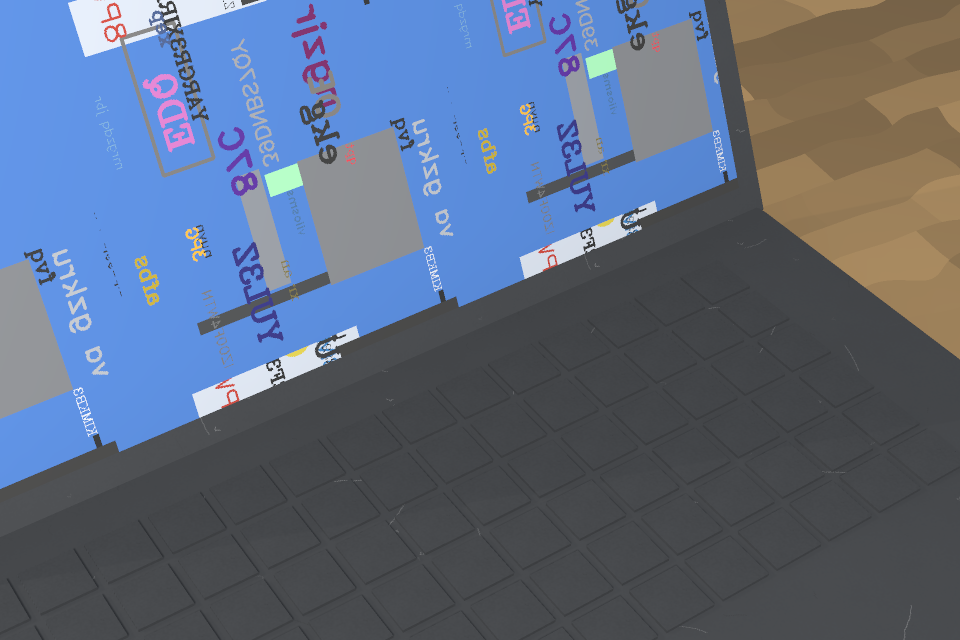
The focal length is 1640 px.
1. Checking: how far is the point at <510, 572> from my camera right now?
approximately 43.9 cm
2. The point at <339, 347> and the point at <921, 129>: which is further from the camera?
the point at <921, 129>
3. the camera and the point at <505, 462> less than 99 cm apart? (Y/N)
Y
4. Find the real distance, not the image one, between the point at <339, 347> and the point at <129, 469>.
approximately 7.2 cm
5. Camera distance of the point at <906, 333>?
approximately 51.6 cm
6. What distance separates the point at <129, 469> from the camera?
approximately 46.4 cm
